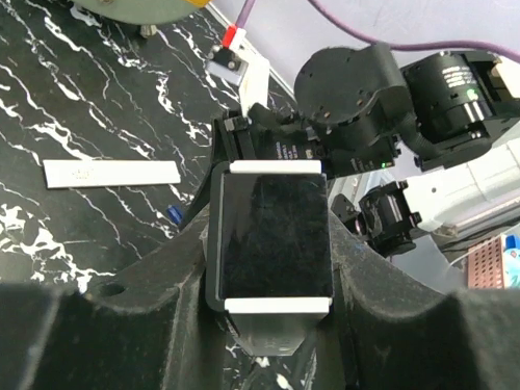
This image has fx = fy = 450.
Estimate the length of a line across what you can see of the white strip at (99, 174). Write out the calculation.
True size ≈ 14.8 cm
Endpoints: (45, 174), (178, 174)
Size in pixels = 178 - 45 = 133 px
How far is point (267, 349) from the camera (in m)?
0.117
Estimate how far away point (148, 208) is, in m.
0.484
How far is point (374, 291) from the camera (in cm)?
7.3
